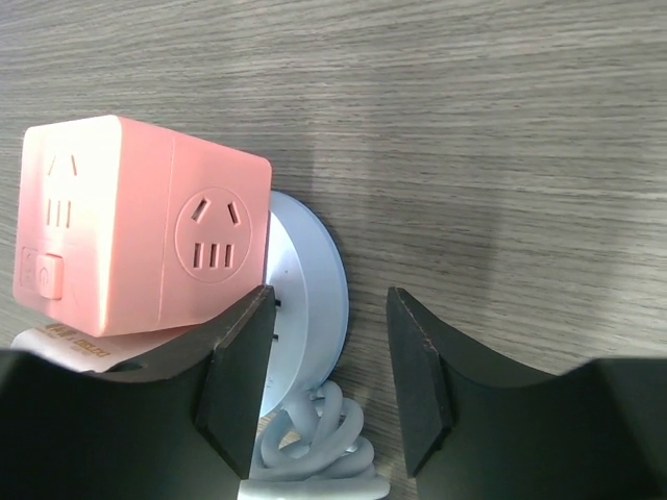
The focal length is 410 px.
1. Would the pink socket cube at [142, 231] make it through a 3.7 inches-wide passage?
Yes.
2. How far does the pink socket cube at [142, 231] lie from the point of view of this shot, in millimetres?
107
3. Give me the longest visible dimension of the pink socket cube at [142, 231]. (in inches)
3.0
